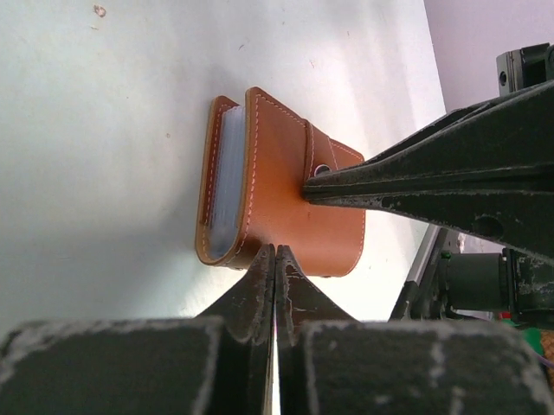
**Let me know the depth of the surface at (54, 232). (Unit: cm) A rough figure will do. Format: JSON**
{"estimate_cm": 11}

**Which is farther from the spot the photo was taken from, the surface at (444, 37) or the surface at (86, 208)? Format: JSON**
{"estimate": "surface at (444, 37)"}

**What's the z-distance of the surface at (146, 185) from the camera (cm)? A rough figure will do. Format: JSON**
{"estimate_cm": 14}

